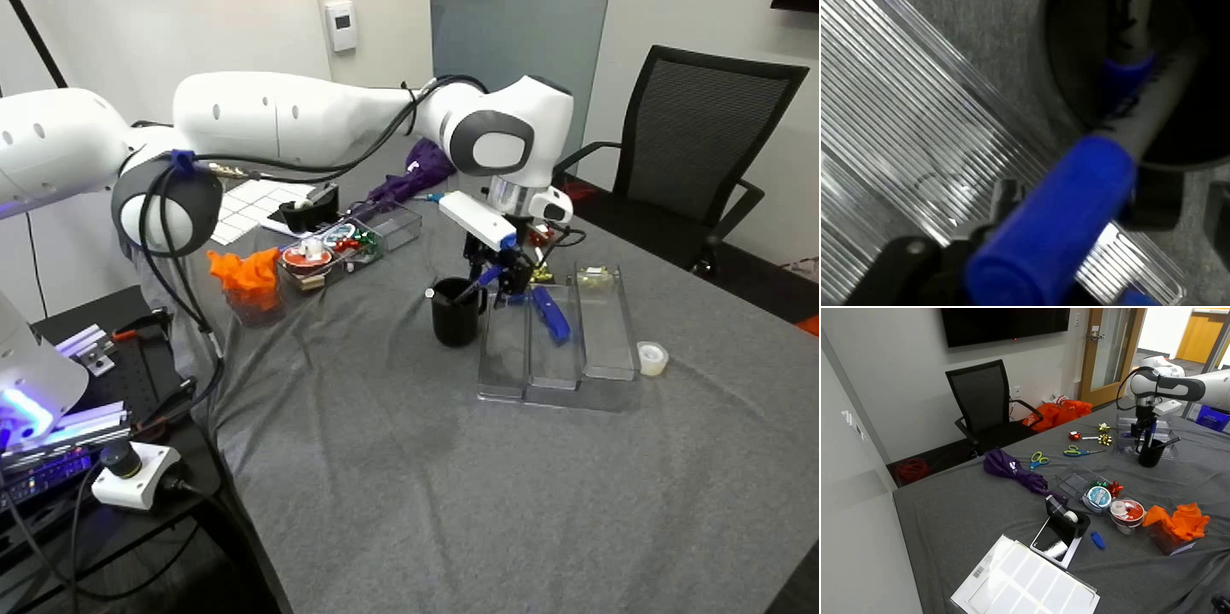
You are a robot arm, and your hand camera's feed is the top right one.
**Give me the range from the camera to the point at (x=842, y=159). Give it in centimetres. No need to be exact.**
22 centimetres

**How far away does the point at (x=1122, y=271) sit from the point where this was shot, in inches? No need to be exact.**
10 inches

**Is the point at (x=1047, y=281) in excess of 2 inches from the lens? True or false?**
true

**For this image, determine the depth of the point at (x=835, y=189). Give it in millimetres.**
224 millimetres

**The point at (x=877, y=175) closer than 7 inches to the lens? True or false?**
false

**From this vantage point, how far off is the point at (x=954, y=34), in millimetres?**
229 millimetres

